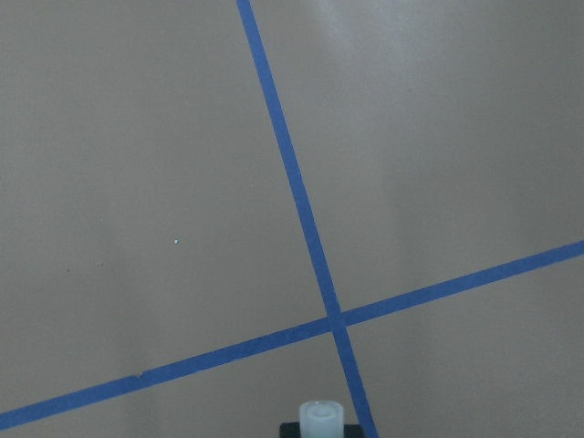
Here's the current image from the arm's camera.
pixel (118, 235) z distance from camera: 11.6 in
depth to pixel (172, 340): 11.1 in
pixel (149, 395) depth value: 10.8 in
